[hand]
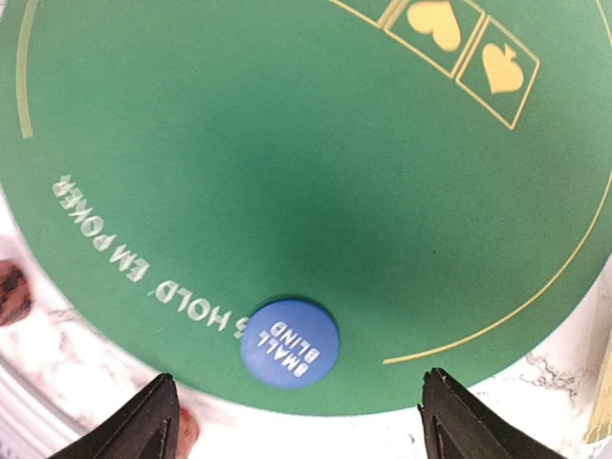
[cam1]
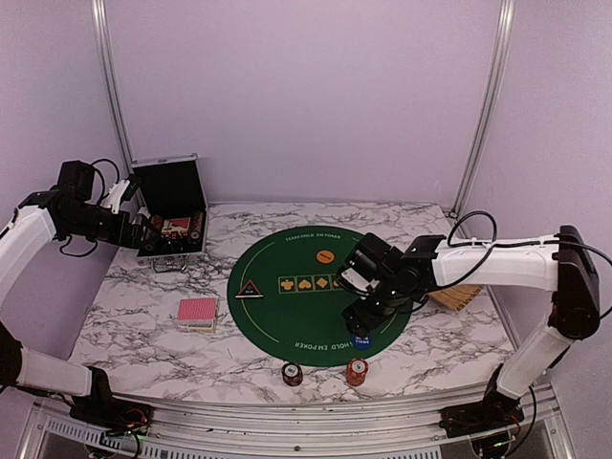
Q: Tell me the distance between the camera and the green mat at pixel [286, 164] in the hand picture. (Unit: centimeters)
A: The green mat at pixel [286, 164] in the hand picture sits about 14.8 cm away.
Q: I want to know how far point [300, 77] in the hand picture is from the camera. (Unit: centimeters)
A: Its depth is about 14.4 cm.
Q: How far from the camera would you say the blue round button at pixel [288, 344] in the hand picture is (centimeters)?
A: Around 15.4 cm.
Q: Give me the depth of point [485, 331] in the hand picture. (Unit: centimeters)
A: It's 16.2 cm away.
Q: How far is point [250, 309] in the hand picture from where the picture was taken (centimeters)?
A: Point [250, 309] in the hand picture sits about 15.5 cm away.
